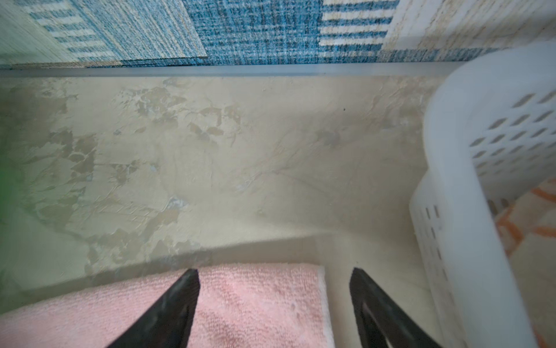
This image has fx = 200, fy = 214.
(1) Quick one: left or right to back the gripper off from the white basket at (x=489, y=128)?
Solution: left
(2) Answer right or left: where is the white basket at (x=489, y=128) relative to the pink towel at (x=261, y=305) in the photo?
Solution: right
(3) Suppose the pink towel at (x=261, y=305) doesn't move. Would the white basket at (x=489, y=128) have to travel farther from the camera or closer to the camera to reach it?
Solution: farther
